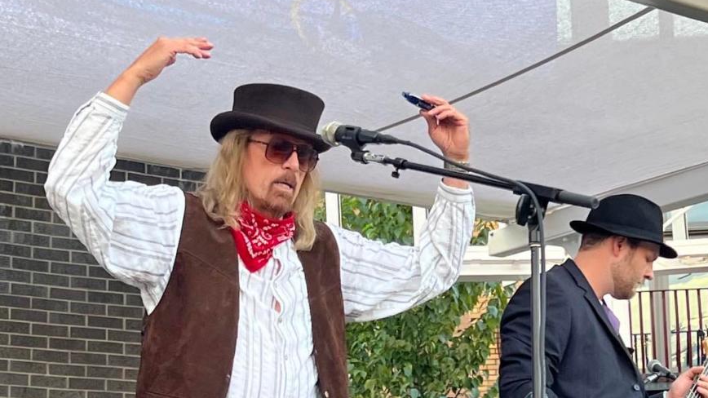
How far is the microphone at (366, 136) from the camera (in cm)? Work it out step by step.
Opposite edges: (321, 127), (402, 141)
Physical size across the view ~ 19.8 cm
Size in pixels = sqrt((402 - 321)**2 + (141 - 127)**2) = 82 px
Focal length ~ 1310 px
Depth = focal length * physical size / size in pixels = 1310 * 19.8 / 82 = 316.3 cm
